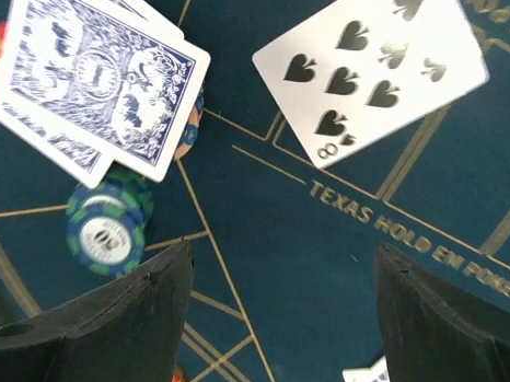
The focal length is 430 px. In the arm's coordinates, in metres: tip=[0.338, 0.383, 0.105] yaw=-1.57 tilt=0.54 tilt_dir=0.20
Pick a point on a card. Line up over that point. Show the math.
Card: pixel (93, 68)
Where the gripper would land: (299, 186)
Offset right in the picture ≈ -0.089 m
Offset up in the picture ≈ 0.059 m
Picture right, in the arm's axes = (cos(yaw), sin(yaw)) = (cos(-1.57), sin(-1.57)) = (0.001, -1.000)
Picture up, in the arm's axes = (-sin(yaw), cos(yaw)) = (1.000, 0.001)
Move = offset right × picture right + offset up × picture up = -0.089 × (0.001, -1.000) + 0.059 × (1.000, 0.001) = (0.059, 0.089) m
New position = tip + move = (0.338, 0.383) + (0.059, 0.089) = (0.397, 0.472) m
Distance to move = √(0.059² + 0.089²) = 0.107 m
Lined up before the move (within 0.02 m)? 0.107 ≥ 0.02, so no
